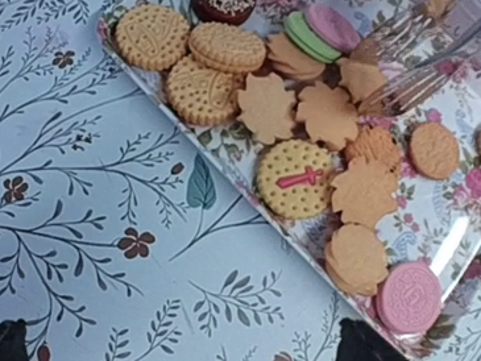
[request] If the robot's leftward approach in the camera view was meant to end in line with the pink cookie @ (410, 294), which error did it make, stopped short or overshot? Return JSON.
[reply] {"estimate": "overshot"}
[request] To extend this photo's scene beyond the leaf-shaped cookie @ (365, 186), continuing away from the gripper, should I add canvas on the left or right edge? Return JSON.
[reply] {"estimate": "right"}
